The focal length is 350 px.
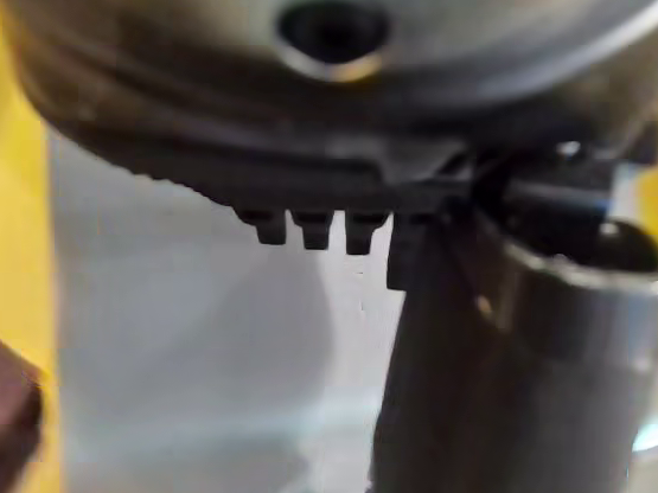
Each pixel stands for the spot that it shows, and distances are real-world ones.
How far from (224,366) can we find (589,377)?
0.471 ft

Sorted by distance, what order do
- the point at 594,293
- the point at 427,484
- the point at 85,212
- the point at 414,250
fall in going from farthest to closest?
the point at 85,212
the point at 414,250
the point at 427,484
the point at 594,293

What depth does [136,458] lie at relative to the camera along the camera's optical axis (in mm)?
143

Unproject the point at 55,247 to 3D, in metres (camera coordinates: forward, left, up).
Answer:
(0.140, 0.104, -0.001)

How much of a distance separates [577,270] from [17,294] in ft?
0.464

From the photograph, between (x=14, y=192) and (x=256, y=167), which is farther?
(x=14, y=192)

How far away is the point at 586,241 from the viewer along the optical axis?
4.5cm

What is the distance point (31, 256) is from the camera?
0.379ft

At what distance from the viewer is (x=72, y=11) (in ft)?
0.147

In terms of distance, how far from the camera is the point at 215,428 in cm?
15.1

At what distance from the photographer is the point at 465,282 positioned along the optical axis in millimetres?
54

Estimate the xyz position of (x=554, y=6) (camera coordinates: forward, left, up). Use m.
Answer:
(0.043, -0.027, 0.028)

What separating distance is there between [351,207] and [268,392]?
119mm

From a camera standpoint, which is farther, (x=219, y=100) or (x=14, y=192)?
(x=14, y=192)

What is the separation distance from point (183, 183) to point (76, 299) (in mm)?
108

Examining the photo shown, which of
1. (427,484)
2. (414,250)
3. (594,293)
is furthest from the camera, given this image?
(414,250)

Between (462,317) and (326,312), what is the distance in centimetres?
11.7

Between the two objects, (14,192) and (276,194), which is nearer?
(276,194)

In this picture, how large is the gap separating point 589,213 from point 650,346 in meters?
0.017

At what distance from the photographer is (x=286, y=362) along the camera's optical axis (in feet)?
0.524

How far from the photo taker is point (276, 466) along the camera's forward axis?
15.5cm

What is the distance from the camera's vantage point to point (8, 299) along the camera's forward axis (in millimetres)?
106

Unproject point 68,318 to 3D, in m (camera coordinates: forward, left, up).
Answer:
(0.138, 0.100, -0.028)
